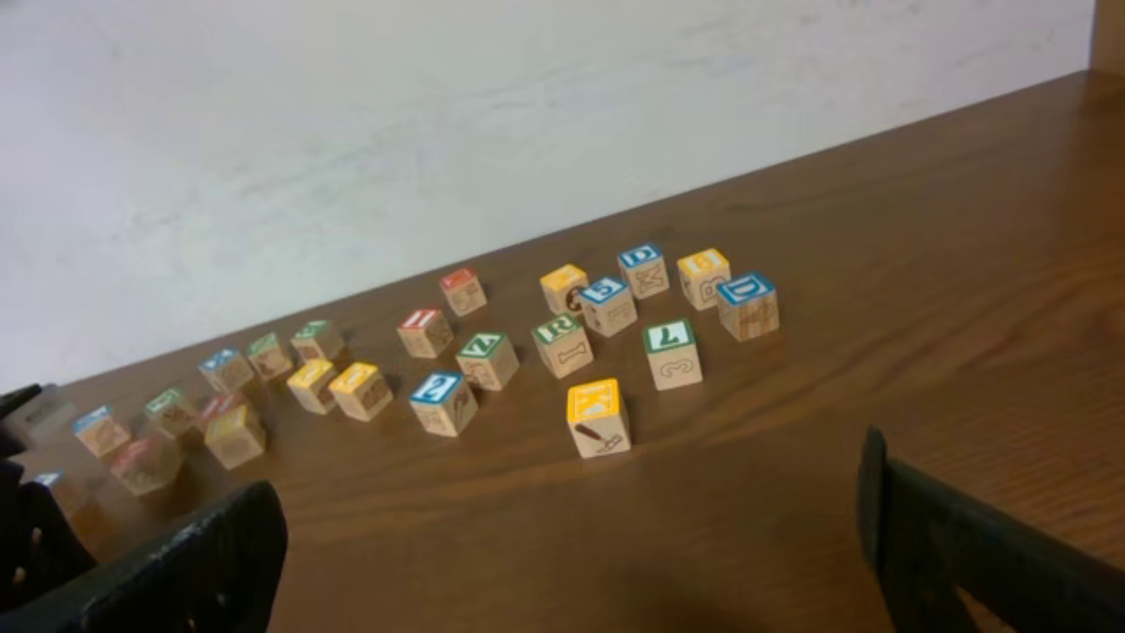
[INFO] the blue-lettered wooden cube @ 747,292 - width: 4 cm
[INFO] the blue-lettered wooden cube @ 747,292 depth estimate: 37 cm
